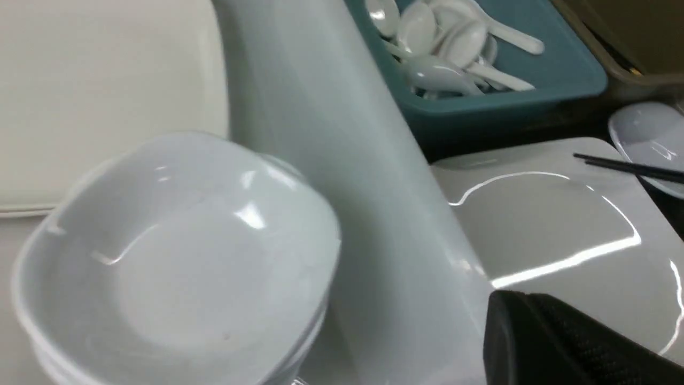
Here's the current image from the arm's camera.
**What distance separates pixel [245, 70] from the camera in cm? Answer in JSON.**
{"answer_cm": 47}

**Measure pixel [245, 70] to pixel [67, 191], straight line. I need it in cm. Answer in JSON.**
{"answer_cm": 20}

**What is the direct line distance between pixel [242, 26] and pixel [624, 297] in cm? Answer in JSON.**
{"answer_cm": 43}

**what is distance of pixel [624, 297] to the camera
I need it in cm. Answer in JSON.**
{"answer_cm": 41}

